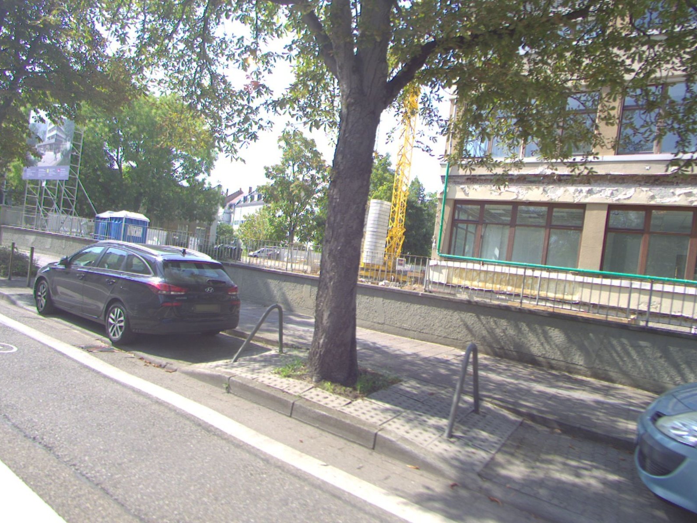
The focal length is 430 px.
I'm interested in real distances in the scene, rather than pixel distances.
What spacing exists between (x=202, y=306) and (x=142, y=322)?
83 centimetres

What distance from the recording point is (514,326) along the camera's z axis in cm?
795

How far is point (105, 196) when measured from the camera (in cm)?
3838

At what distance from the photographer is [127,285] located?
6.42 m

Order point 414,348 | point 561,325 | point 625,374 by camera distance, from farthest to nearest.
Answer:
point 414,348 > point 561,325 > point 625,374

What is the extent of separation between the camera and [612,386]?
6.87 m

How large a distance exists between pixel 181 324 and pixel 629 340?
7.07 meters

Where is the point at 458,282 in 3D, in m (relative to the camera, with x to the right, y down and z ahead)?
(4.65, 0.87, 18.02)

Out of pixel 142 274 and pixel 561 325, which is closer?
pixel 142 274

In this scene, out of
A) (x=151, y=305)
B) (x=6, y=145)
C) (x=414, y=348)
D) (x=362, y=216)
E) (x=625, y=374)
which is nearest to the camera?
(x=362, y=216)

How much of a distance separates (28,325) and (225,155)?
14.0 feet

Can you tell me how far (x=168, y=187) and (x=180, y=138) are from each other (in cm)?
3051

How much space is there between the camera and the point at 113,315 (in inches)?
260

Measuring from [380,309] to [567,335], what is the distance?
3.82 meters

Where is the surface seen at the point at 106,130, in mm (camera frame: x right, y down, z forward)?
(-17502, -9101, 31913)

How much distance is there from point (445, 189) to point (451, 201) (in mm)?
564

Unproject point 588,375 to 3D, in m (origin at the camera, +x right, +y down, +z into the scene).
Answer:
(4.12, 1.87, 7.19)

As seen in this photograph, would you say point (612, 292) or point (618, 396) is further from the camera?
point (612, 292)

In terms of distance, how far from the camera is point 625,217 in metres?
16.0

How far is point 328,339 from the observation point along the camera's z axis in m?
4.96

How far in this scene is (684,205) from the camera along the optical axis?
542 inches

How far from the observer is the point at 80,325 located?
7581 mm

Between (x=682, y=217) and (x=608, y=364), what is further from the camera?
(x=682, y=217)
